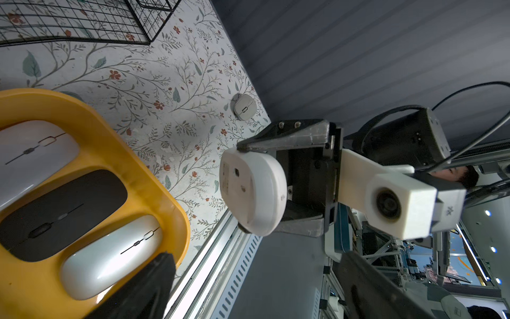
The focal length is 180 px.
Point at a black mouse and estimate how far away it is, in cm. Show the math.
Position in the image: (60, 213)
Endpoints: (48, 192), (76, 239)
Size in the image = sqrt((76 - 48)^2 + (239 - 192)^2) = 55 px
Physical size ≈ 5.7 cm
Depth = focal length * physical size / size in the image = 180 * 5.7 / 55 = 18.7 cm
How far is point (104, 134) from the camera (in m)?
0.22
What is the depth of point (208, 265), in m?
0.34
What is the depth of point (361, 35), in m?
0.51
